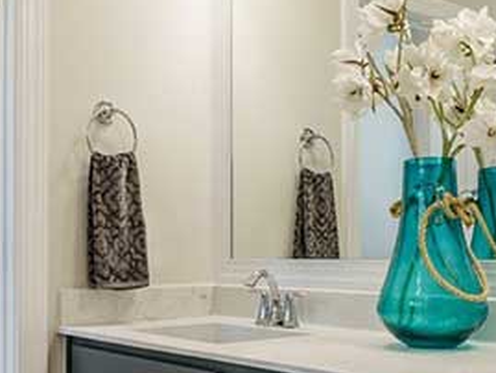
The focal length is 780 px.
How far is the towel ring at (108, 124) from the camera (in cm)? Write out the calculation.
Endpoints: (109, 101), (109, 153)
Actual size: about 14.9 cm
Apparent size = 153 - 101 = 52 px
Distance from the camera = focal length * actual size / apparent size = 780 * 14.9 / 52 = 223.5 cm
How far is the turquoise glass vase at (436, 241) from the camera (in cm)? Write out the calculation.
Endpoints: (432, 156), (432, 348)
Actual size: about 39.5 cm
Apparent size = 348 - 156 = 192 px
Distance from the camera = focal length * actual size / apparent size = 780 * 39.5 / 192 = 160.5 cm
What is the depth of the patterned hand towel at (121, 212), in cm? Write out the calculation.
Endpoints: (114, 153), (119, 289)
Actual size: about 37.8 cm
Apparent size = sqrt((119 - 114)^2 + (289 - 153)^2) = 136 px
Distance from the camera = focal length * actual size / apparent size = 780 * 37.8 / 136 = 216.8 cm
